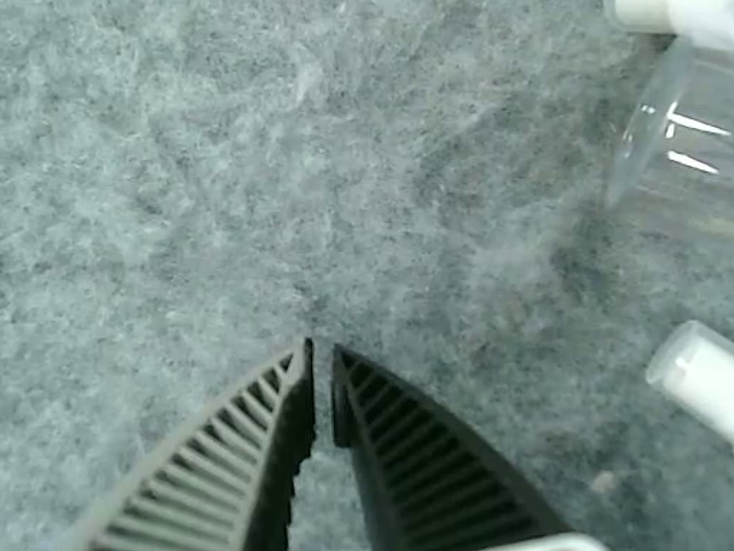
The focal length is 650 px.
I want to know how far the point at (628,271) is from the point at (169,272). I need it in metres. 0.106 metres.
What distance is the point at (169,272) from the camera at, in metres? 0.155 metres.
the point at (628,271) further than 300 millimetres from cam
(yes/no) No.
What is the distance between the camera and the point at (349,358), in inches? 5.2 inches.
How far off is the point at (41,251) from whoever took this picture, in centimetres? 16.0 centimetres.
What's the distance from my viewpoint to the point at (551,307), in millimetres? 145 millimetres.
